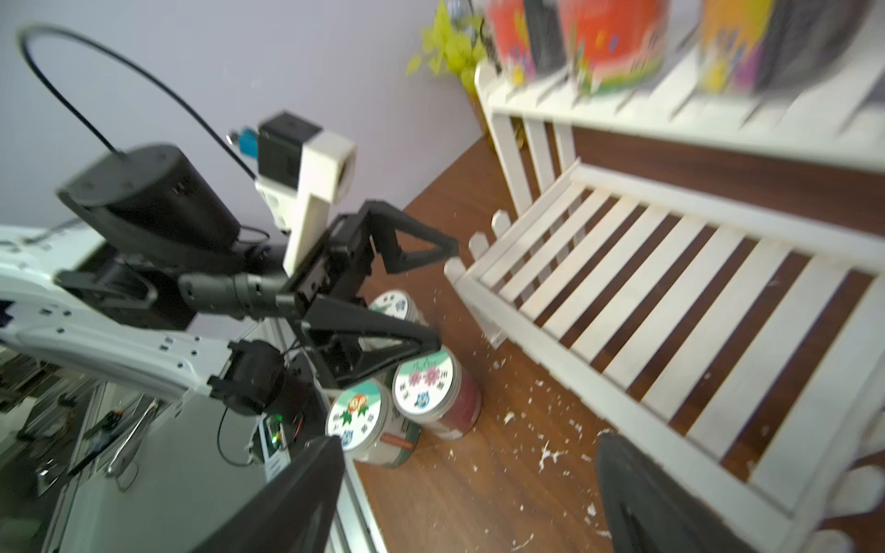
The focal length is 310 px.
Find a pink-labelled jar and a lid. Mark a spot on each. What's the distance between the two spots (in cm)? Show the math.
Pink-labelled jar: pixel (438, 398), depth ≈ 34.1 cm
Lid: pixel (355, 413), depth ≈ 38.1 cm
Difference across the image ≈ 11.0 cm
Depth difference = 38.1 - 34.1 = 4.0 cm
Straight-line distance = sqrt(difference across the image^2 + depth difference^2) = sqrt(11.0^2 + 4.0^2) = 11.7 cm
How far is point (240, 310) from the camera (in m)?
0.247
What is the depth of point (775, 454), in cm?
18.2
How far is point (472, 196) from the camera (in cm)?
71.3
